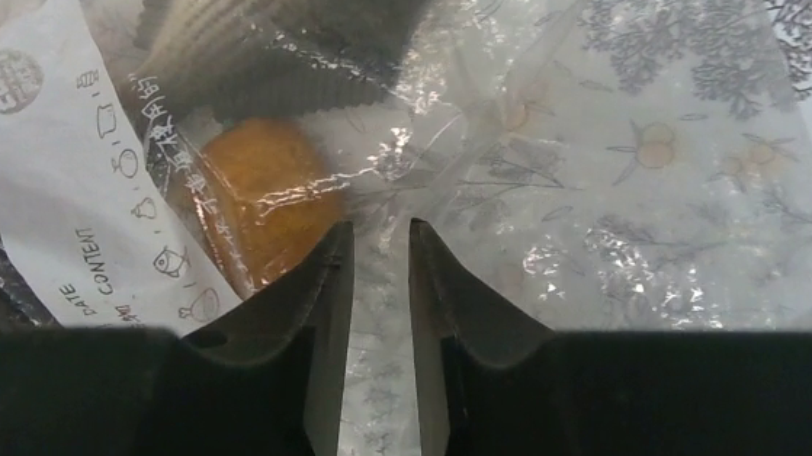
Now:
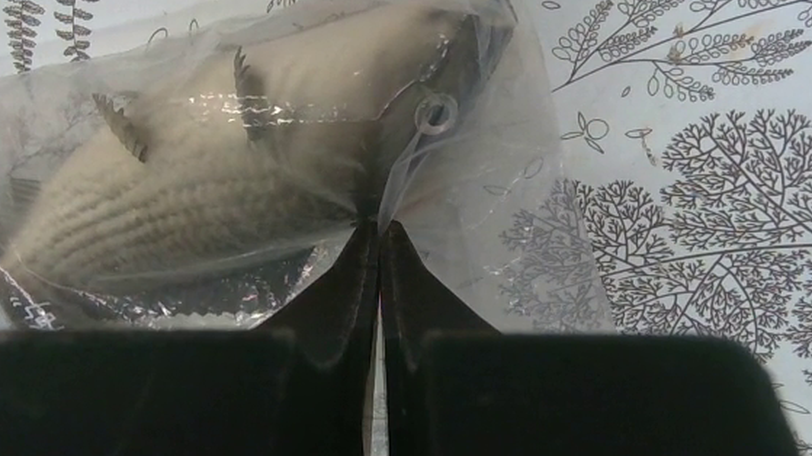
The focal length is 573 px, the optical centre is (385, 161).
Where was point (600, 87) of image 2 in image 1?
out of view
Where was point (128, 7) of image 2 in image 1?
out of view
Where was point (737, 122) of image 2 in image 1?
out of view
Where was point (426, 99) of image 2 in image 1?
out of view
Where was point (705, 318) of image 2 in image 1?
[793, 37]
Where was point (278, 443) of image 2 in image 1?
on the gripper
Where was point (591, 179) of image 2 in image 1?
out of view
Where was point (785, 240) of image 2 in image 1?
out of view
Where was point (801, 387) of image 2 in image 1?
out of view
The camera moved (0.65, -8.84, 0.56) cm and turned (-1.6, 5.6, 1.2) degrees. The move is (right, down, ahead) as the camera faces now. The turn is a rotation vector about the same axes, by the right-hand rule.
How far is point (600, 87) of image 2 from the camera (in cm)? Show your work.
Same point in image 1: out of view, so can't triangulate
Estimated depth: about 15.0 cm
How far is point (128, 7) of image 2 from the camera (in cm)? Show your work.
Same point in image 1: out of view, so can't triangulate
Estimated depth: about 16.8 cm
